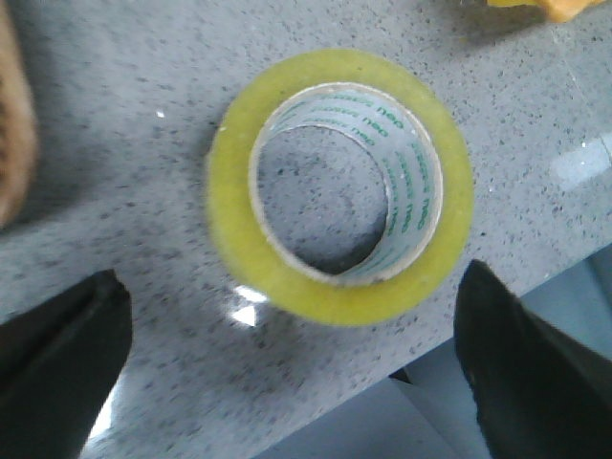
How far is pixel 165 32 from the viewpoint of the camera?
0.746ft

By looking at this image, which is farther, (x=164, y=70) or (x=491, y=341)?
(x=164, y=70)

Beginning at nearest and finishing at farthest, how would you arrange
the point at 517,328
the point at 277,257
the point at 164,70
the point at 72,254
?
the point at 517,328 → the point at 277,257 → the point at 72,254 → the point at 164,70

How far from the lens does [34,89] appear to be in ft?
0.682

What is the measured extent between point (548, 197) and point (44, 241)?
0.257m

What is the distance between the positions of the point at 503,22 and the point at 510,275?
0.489ft

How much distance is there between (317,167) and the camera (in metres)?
0.236

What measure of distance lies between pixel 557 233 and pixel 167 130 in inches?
8.52

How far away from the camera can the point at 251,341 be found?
0.214 metres

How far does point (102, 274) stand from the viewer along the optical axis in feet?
0.298

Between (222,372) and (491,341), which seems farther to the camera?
(222,372)

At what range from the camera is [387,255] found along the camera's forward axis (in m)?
0.209

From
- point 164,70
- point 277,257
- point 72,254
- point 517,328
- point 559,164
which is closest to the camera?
point 517,328

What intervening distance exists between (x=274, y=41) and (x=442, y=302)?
159mm

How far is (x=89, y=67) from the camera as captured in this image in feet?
0.706

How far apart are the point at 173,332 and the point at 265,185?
0.257ft

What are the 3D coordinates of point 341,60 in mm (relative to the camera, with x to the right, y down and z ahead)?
(15, -61, 195)

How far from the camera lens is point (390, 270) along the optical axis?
0.185 metres

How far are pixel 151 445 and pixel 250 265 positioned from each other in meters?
0.093

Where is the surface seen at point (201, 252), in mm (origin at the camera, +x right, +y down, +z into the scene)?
(-48, 20, 214)

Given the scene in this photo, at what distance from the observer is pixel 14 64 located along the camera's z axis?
0.147 metres

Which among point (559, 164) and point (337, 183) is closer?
point (337, 183)

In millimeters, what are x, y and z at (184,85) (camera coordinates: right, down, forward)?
(-59, -59, 225)
